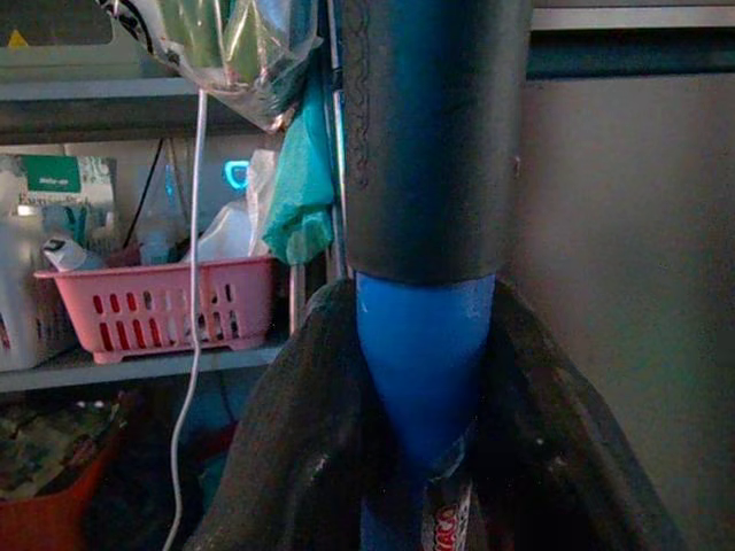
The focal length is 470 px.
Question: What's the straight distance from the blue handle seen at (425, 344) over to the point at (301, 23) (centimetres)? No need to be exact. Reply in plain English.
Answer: The Euclidean distance from the blue handle seen at (425, 344) to the point at (301, 23) measures 35 centimetres.

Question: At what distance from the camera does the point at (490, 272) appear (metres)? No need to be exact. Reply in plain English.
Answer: In this image, the depth of the point at (490, 272) is roughly 0.06 metres.

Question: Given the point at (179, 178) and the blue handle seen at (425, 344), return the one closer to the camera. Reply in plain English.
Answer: Checking the point at (179, 178) against the blue handle seen at (425, 344), the one with less depth is the blue handle seen at (425, 344).

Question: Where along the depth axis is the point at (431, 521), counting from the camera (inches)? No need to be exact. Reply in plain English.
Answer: In this image, the depth of the point at (431, 521) is roughly 3 inches.

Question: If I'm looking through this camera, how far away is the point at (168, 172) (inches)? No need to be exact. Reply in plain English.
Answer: The range from the camera to the point at (168, 172) is 37 inches.

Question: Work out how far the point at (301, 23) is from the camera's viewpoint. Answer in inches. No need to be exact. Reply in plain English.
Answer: The camera sees the point at (301, 23) at a depth of 14 inches.

